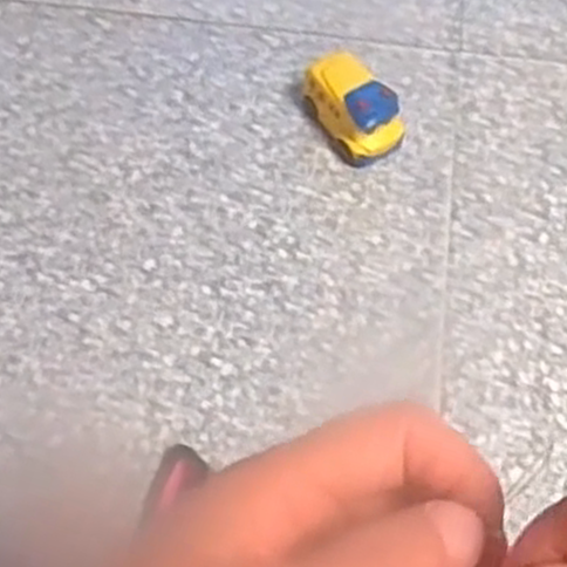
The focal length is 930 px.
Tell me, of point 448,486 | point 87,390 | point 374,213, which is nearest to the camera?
point 448,486

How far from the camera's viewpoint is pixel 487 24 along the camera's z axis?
881mm

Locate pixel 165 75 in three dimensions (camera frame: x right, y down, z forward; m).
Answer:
(-0.104, -0.184, 0.841)

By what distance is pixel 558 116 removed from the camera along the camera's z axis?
827mm

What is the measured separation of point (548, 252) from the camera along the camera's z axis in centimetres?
76.3

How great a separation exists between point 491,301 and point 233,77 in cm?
30.5

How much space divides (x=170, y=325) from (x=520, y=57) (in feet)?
1.364

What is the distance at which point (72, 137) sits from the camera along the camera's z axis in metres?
0.806

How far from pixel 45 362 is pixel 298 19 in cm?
41.0

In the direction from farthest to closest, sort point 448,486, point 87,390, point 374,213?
point 374,213
point 87,390
point 448,486

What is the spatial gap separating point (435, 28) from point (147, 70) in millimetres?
271

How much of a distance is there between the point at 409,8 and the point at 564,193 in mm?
245

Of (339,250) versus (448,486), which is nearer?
(448,486)

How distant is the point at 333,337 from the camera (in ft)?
2.360

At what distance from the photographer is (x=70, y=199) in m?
0.774

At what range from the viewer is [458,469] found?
234 millimetres

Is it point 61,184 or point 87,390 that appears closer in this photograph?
point 87,390

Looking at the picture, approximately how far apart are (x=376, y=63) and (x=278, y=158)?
148 millimetres

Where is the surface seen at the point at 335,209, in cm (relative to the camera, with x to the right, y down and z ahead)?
(4.4, -6.1, 77.3)

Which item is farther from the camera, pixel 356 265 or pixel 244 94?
pixel 244 94

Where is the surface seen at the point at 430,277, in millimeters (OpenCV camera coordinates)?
(118, -5, 743)

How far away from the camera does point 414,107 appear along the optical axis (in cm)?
82.7

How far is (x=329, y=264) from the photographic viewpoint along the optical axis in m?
0.749
